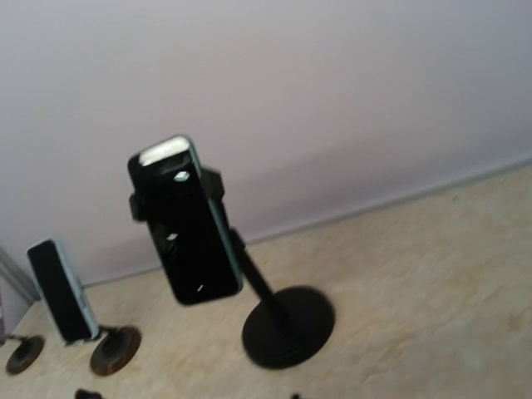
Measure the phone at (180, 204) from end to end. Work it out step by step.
Physical size ≈ 14.3 cm
Edge pixels: (157, 143), (215, 298)
Size in the image = √((215 - 157)² + (298 - 143)²) = 165 px
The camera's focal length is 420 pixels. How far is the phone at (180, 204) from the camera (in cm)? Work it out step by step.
Distance from the camera = focal length · physical size / size in the image = 420 · 14.3 / 165 = 36.4 cm
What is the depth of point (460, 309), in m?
0.383
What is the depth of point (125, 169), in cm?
67.9
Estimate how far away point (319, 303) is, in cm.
46.7
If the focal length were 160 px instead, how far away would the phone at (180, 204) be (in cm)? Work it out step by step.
Distance from the camera = focal length · physical size / size in the image = 160 · 14.3 / 165 = 13.9 cm
